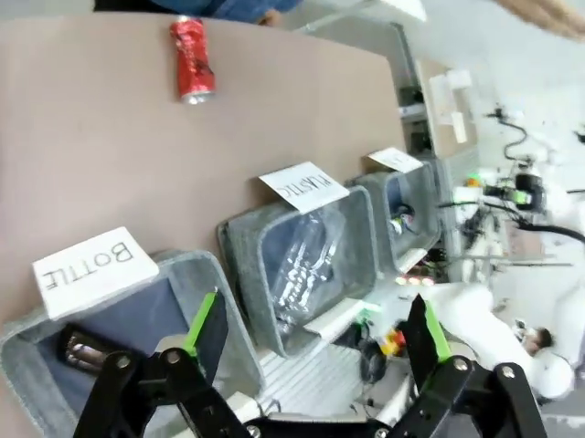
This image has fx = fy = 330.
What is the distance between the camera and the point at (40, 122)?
Looks like 30 cm.
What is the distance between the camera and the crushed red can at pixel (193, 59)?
Looks like 41 cm.
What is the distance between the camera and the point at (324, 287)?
Looks like 65 cm.
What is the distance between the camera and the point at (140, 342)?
Looks like 40 cm.
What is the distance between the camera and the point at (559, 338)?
Looks like 63 cm.
